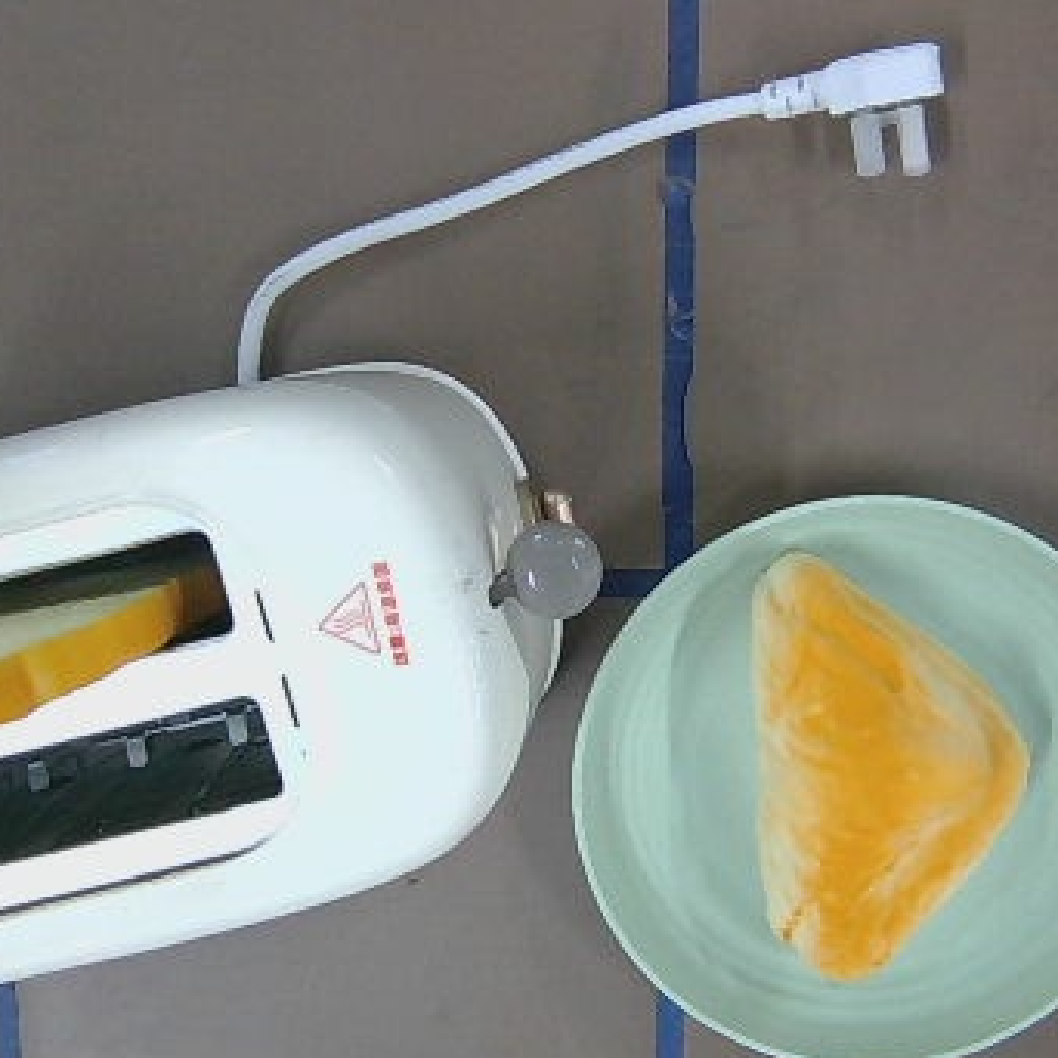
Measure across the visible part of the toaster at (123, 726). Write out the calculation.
Physical span ≈ 12.9 cm
Edges: (49, 428), (176, 938)
Span in pixels = √((176 - 49)² + (938 - 428)²) = 526 px
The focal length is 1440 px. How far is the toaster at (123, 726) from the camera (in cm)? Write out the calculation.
Depth = focal length × physical span / span in pixels = 1440 × 12.9 / 526 = 35.3 cm
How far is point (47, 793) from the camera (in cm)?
41.5
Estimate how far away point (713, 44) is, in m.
0.47
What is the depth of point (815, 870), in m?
0.46
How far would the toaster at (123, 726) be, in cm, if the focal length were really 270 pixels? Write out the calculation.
Depth = focal length × physical span / span in pixels = 270 × 12.9 / 526 = 6.6 cm
